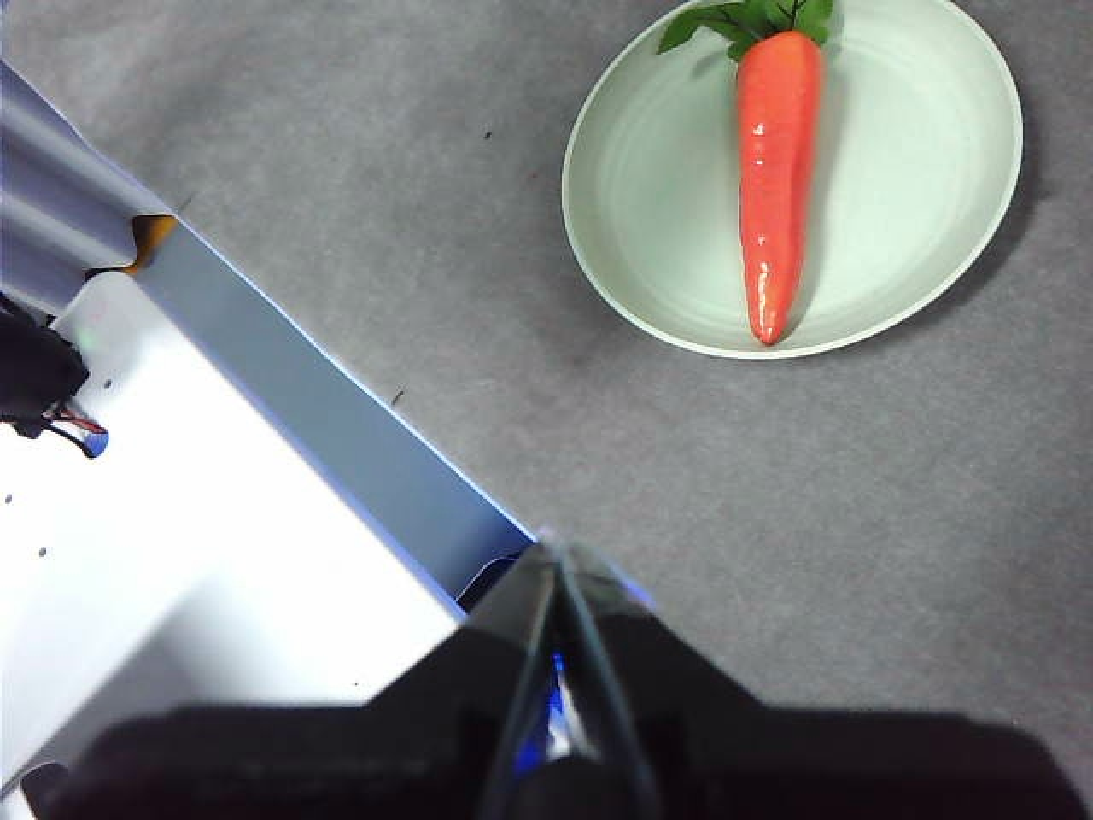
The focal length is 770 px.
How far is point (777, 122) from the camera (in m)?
0.333
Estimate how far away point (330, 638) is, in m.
0.394
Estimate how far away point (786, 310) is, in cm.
33.2
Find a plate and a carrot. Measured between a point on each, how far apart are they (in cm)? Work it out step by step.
Plate: at (919, 120), depth ≈ 34.7 cm
Carrot: at (776, 35), depth ≈ 35.6 cm
Offset across the image ≈ 7.5 cm
Depth offset = 35.6 - 34.7 = 0.9 cm
Total distance = sqrt(offset across the image^2 + depth offset^2) = sqrt(7.5^2 + 0.9^2) = 7.6 cm
